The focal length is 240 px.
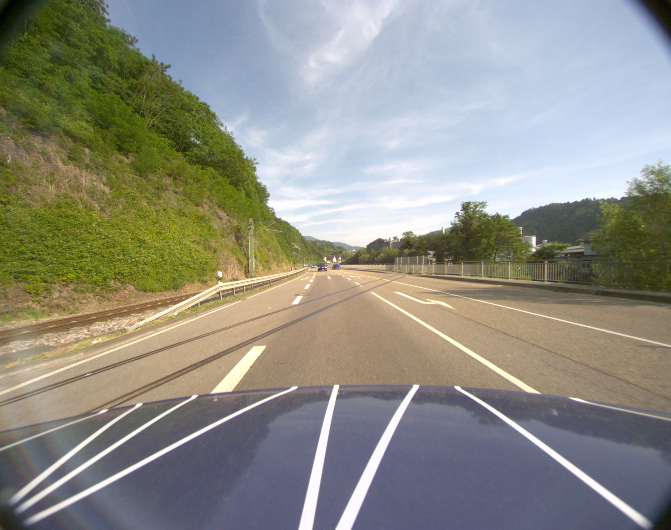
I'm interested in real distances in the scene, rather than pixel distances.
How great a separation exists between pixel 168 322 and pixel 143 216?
54.5 feet

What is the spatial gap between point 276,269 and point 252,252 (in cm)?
1958

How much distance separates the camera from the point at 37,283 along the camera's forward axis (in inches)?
376

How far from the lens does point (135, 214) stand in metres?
18.6

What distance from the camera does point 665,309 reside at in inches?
251

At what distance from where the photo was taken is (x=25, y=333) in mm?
7038

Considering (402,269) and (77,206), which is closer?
(77,206)

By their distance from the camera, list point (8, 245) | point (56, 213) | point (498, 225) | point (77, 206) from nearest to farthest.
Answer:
point (8, 245) → point (56, 213) → point (77, 206) → point (498, 225)

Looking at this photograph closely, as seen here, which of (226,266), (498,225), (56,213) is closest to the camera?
(56,213)

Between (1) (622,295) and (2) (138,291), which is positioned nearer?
(1) (622,295)

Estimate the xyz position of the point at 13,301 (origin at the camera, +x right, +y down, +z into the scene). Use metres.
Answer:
(-11.99, 1.26, 8.73)

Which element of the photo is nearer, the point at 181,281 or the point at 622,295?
the point at 622,295

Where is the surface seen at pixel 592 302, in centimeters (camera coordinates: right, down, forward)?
(833, 113, 767)

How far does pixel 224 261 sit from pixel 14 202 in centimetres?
1419

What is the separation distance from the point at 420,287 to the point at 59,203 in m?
21.5

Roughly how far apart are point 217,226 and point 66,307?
19.9m

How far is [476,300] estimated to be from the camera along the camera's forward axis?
9.02 metres

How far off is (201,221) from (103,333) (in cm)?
2085

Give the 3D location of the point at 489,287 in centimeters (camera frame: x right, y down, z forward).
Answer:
(799, 105, 1235)

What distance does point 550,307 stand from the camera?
7212mm

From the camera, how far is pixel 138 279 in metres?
13.9

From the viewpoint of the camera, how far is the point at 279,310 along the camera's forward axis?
29.1 feet

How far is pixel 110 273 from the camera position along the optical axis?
40.6ft
